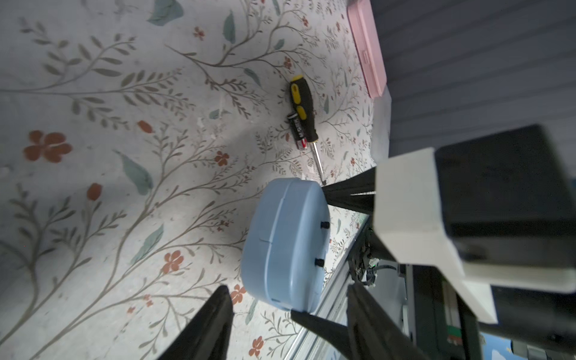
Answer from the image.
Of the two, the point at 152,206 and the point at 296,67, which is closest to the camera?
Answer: The point at 152,206.
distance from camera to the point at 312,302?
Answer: 0.144 metres.
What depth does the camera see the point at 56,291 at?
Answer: 0.106 metres.
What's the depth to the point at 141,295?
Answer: 0.134 metres.
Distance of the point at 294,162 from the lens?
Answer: 0.268 metres.
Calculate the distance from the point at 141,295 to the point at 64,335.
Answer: 0.035 metres.
